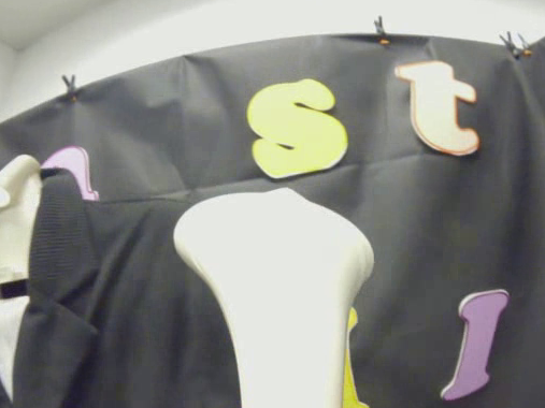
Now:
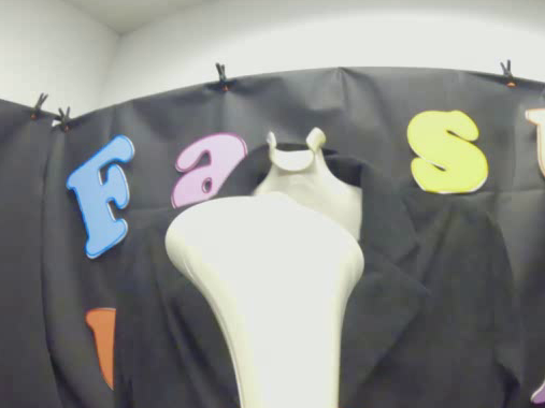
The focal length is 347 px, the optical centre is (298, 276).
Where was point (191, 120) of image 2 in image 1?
[45, 137]
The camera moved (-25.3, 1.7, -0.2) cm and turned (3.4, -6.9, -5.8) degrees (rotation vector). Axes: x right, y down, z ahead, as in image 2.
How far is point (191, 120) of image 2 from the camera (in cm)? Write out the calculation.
In image 1: (45, 137)
Lens distortion: too large to triangulate
Depth by eye ≈ 67.9 cm
